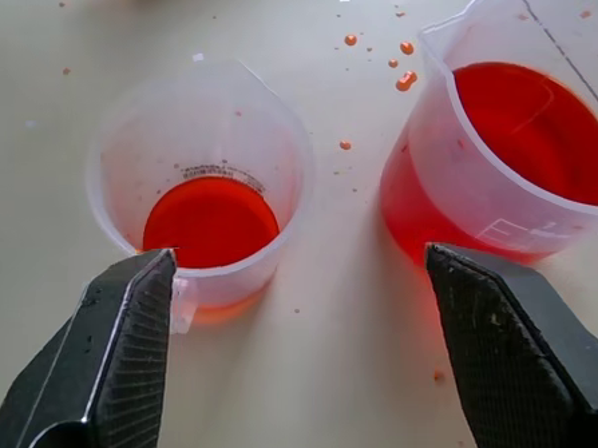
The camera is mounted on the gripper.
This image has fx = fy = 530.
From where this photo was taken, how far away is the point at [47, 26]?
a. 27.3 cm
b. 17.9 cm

a

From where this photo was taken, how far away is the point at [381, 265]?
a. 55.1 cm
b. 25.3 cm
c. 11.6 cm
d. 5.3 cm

b

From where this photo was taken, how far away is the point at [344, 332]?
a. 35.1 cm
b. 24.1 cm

b

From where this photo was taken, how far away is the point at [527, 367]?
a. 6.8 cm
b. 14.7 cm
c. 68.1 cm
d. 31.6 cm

a

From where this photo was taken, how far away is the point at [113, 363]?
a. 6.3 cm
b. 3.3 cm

a

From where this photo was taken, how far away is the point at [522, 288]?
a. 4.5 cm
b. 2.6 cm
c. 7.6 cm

c

